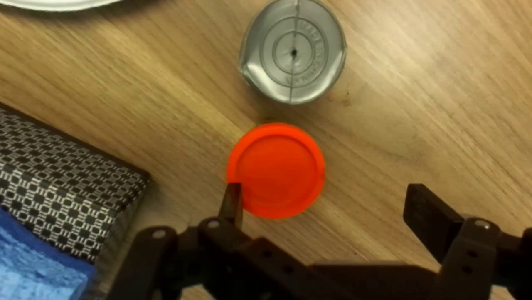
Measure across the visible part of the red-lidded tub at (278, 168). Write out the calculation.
True size ≈ 5.2 cm
Edges: (250, 130), (302, 211)
Size in pixels = √((302 − 250)² + (211 − 130)²) = 96 px
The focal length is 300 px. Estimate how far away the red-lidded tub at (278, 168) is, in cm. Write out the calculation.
Depth = focal length × true size / size in pixels = 300 × 5.2 / 96 = 16.2 cm
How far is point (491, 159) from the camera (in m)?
0.217
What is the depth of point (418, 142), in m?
0.212
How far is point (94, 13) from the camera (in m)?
0.182
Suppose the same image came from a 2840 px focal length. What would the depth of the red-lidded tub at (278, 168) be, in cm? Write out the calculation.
Depth = focal length × true size / size in pixels = 2840 × 5.2 / 96 = 153.8 cm
